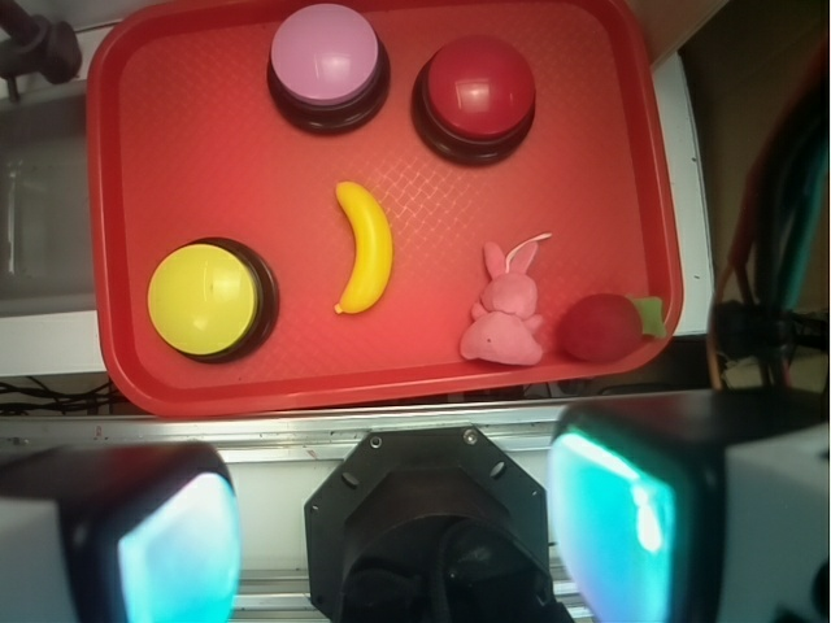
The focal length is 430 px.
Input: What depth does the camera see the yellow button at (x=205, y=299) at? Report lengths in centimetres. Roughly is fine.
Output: 26 cm
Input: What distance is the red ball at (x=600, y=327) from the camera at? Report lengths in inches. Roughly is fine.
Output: 11 in
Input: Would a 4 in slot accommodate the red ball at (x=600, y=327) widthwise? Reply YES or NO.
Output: YES
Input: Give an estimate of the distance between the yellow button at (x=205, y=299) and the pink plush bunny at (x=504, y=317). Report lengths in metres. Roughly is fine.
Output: 0.19 m
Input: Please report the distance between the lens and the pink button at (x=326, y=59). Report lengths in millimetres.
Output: 268 mm
